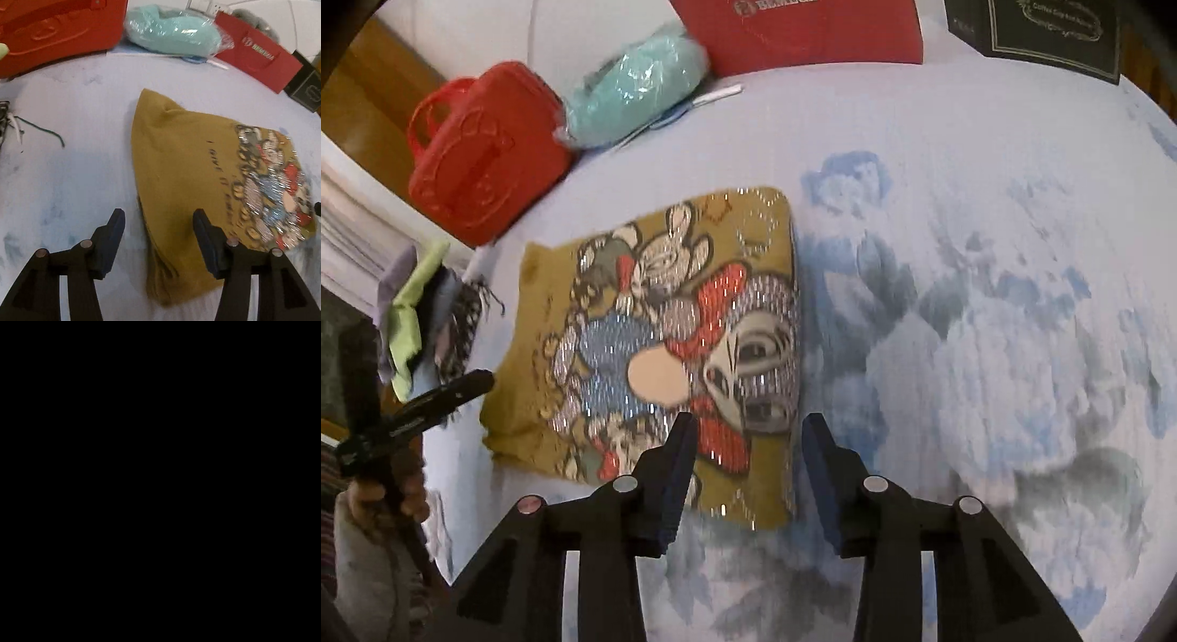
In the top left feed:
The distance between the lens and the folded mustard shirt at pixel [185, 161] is 6.2 in.
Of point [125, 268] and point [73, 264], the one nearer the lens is point [73, 264].
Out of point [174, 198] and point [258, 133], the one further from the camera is point [258, 133].
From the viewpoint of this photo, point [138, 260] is 5.0 in away.
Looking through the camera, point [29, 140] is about 6.1 in away.
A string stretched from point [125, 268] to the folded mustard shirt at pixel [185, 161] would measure 4.6 in.
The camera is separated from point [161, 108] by 6.6 in.
